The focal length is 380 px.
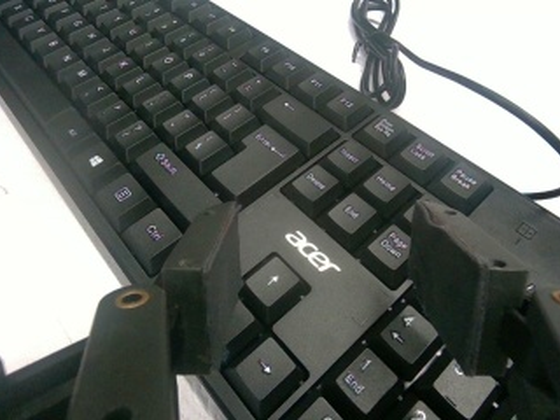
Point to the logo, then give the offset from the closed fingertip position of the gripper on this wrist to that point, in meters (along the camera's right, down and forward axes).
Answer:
(315, 251), offset (0.000, 0.008, 0.022)

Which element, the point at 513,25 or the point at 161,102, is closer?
the point at 161,102

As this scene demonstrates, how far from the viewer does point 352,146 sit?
15.4 centimetres

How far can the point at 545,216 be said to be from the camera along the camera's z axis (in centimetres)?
13.4

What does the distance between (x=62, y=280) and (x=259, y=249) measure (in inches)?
3.19

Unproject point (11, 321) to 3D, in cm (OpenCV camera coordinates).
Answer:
(-9.9, 4.1, 14.3)

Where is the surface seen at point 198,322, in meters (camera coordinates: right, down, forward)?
(-0.015, 0.021, 0.072)

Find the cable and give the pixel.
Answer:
(427, 67)

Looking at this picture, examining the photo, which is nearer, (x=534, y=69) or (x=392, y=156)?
(x=392, y=156)

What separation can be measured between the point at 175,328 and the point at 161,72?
0.156m

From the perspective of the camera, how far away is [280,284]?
12.4cm

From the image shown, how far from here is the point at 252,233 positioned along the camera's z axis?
13.9 centimetres

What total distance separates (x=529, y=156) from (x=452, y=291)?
136mm

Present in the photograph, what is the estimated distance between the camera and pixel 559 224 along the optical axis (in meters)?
0.132

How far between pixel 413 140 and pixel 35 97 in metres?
0.181

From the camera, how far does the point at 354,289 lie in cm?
12.5

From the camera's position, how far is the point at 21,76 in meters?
0.201

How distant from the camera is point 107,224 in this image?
5.78 inches

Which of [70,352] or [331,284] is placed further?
[331,284]
